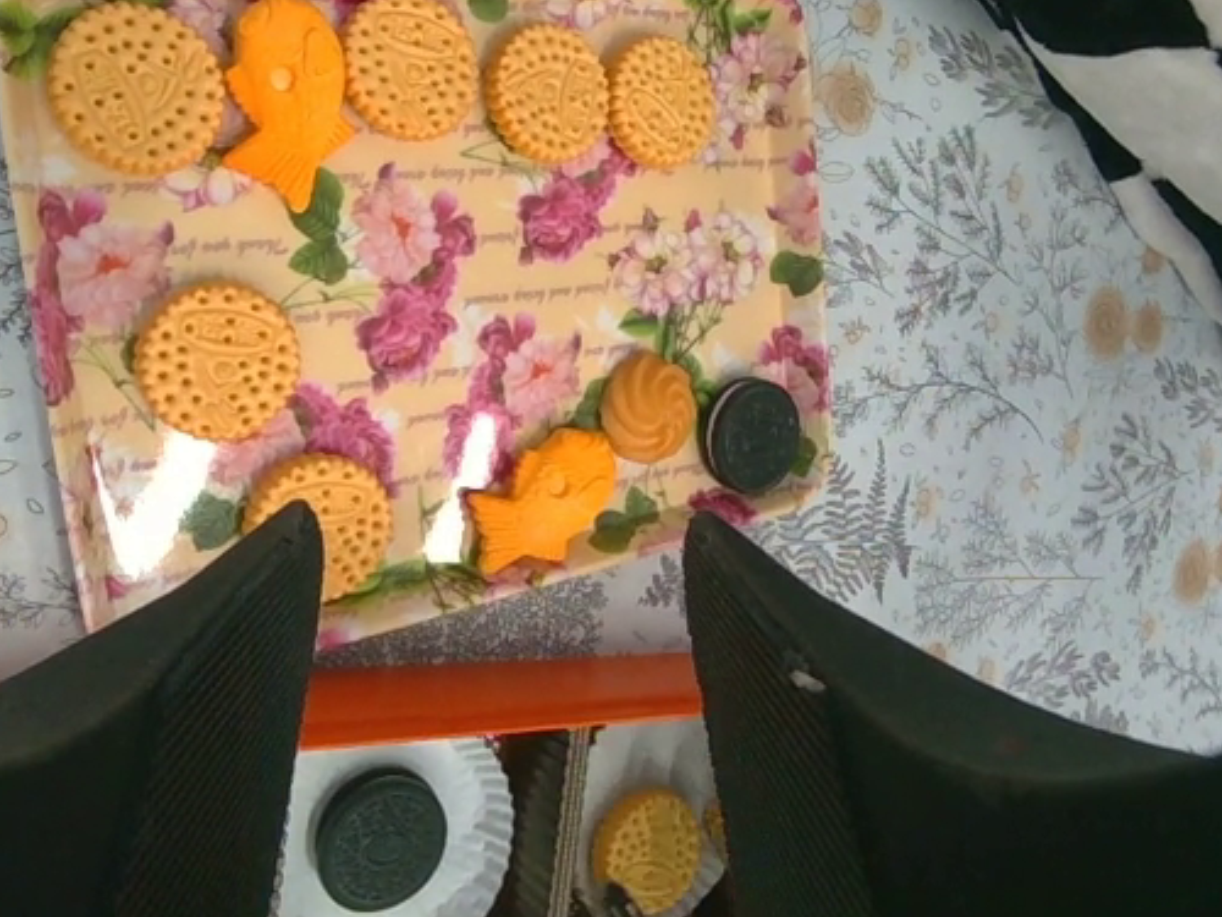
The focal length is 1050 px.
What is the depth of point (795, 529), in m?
0.46
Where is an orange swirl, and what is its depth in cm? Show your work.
Pixel: (648, 402)
Endpoints: (624, 458), (671, 364)
Span in the image = √((671 − 624)² + (458 − 364)²) = 105 px
Actual span ≈ 3.9 cm
Depth = focal length × actual span / span in the image = 1050 × 3.9 / 105 = 39.0 cm
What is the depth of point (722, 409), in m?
0.41
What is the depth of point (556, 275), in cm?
38.2
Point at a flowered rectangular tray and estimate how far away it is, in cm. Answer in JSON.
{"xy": [475, 270], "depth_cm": 36.5}
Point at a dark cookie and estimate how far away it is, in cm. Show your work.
Pixel: (382, 813)
Endpoints: (381, 771), (381, 908)
Span in the image = 908 − 771 = 137 px
Actual span ≈ 4.7 cm
Depth = focal length × actual span / span in the image = 1050 × 4.7 / 137 = 36.0 cm
